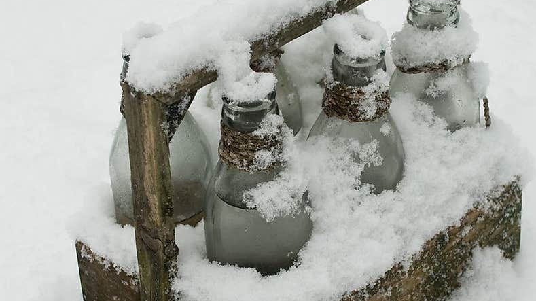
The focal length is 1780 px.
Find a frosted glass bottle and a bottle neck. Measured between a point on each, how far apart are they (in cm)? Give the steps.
Frosted glass bottle: at (244, 219), depth ≈ 105.4 cm
Bottle neck: at (250, 134), depth ≈ 102.1 cm
Difference in the image plane ≈ 4.9 cm
Depth difference = 105.4 - 102.1 = 3.3 cm
Distance = √(difference in the image plane² + depth difference²) = √(4.9² + 3.3²) = 5.9 cm
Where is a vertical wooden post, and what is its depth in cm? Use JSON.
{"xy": [154, 233], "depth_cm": 103.4}
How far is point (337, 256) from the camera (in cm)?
108.5
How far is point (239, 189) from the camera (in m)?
1.046
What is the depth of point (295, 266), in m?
1.079
